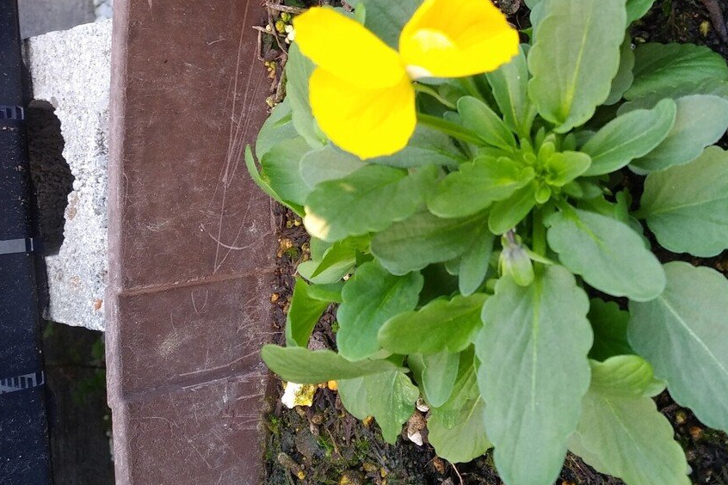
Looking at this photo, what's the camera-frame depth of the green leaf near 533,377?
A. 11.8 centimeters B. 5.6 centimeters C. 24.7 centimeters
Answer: C.
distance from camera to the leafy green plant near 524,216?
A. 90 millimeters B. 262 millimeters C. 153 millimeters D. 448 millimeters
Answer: B.
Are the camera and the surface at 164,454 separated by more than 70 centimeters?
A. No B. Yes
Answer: A.
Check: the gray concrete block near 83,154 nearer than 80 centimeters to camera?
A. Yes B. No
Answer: A.
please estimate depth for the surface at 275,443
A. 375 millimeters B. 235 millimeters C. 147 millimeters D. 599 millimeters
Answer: A.
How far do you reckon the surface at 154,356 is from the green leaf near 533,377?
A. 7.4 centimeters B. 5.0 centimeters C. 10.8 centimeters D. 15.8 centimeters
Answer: D.
